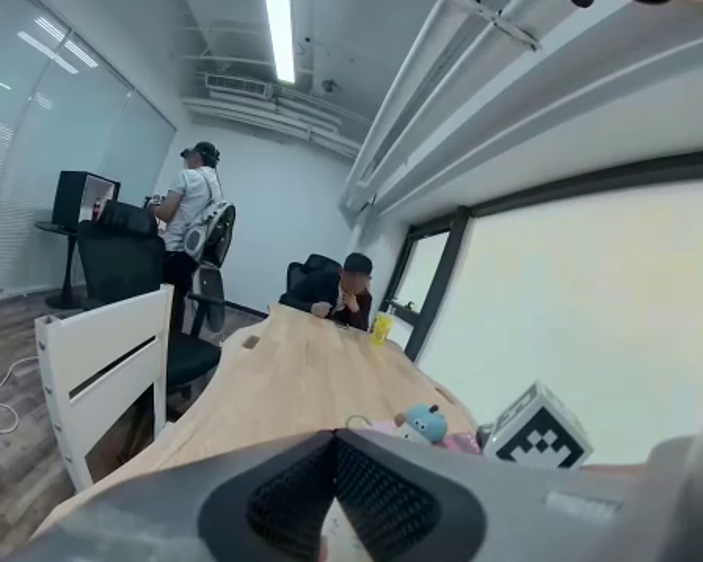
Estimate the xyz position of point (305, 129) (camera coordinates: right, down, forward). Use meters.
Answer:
(-0.585, -2.082, 2.943)

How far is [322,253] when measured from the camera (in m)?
3.523

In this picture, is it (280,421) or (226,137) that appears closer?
(280,421)

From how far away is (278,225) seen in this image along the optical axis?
133.31 inches

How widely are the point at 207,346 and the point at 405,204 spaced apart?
6.122ft

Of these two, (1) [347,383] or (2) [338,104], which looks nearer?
(1) [347,383]

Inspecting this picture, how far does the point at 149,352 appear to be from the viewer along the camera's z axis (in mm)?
412

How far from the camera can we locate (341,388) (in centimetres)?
55.6

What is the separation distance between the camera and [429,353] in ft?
5.089

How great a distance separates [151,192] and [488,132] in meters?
4.104

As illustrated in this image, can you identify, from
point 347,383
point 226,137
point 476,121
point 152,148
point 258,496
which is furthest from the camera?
point 226,137

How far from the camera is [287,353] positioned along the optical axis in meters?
0.651

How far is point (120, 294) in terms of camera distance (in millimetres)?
857

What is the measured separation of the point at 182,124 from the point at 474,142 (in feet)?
13.365

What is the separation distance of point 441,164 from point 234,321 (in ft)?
9.315

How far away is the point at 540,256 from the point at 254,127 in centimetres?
400.0

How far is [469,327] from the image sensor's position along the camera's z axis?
1.291 m

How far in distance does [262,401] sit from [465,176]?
1438 mm

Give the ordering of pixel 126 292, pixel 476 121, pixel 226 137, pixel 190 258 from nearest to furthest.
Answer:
pixel 126 292 < pixel 476 121 < pixel 190 258 < pixel 226 137

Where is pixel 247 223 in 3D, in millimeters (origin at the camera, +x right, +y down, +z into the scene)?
(-1534, -883, 3297)

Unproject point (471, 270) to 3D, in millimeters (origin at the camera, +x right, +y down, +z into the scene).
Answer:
(767, -75, 1455)

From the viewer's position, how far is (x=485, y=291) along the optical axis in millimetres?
1275

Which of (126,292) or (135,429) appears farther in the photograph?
(126,292)
